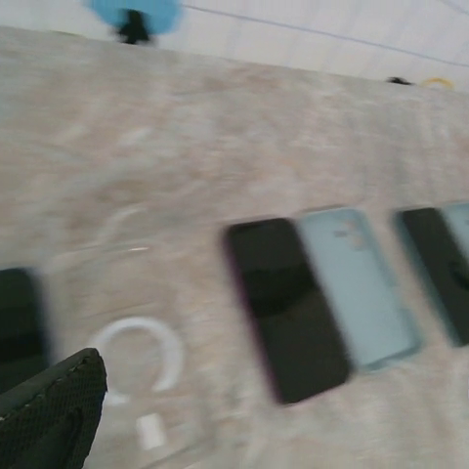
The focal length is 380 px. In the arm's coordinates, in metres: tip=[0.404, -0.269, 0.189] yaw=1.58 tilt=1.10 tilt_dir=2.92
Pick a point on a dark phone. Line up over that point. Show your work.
Dark phone: pixel (6, 327)
Where the gripper would land: (171, 434)
Gap right in the picture ~ -0.104 m
Gap up in the picture ~ 0.052 m
Picture right, in the arm's axes = (cos(yaw), sin(yaw)) = (cos(1.58), sin(1.58)) = (-0.009, 1.000)
Picture up, in the arm's axes = (-sin(yaw), cos(yaw)) = (-1.000, -0.009)
Move = gap right * picture right + gap up * picture up = -0.104 * (-0.009, 1.000) + 0.052 * (-1.000, -0.009) = (-0.051, -0.104) m
New position = tip + move = (0.404, -0.269) + (-0.051, -0.104) = (0.353, -0.373) m
Length of the move = sqrt((-0.051)**2 + (-0.104)**2) = 0.116 m
Lined up already (within 0.02 m)? 0.116 >= 0.02, so no
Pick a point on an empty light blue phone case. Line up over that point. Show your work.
Empty light blue phone case: pixel (358, 287)
Where the gripper would land: (171, 434)
Gap right in the picture ~ 0.148 m
Gap up in the picture ~ 0.124 m
Picture right, in the arm's axes = (cos(yaw), sin(yaw)) = (cos(1.58), sin(1.58)) = (-0.009, 1.000)
Picture up, in the arm's axes = (-sin(yaw), cos(yaw)) = (-1.000, -0.009)
Move = gap right * picture right + gap up * picture up = 0.148 * (-0.009, 1.000) + 0.124 * (-1.000, -0.009) = (-0.125, 0.147) m
New position = tip + move = (0.404, -0.269) + (-0.125, 0.147) = (0.279, -0.122) m
Length of the move = sqrt((-0.125)**2 + 0.147**2) = 0.193 m
Lined up already (within 0.02 m)? 0.193 >= 0.02, so no
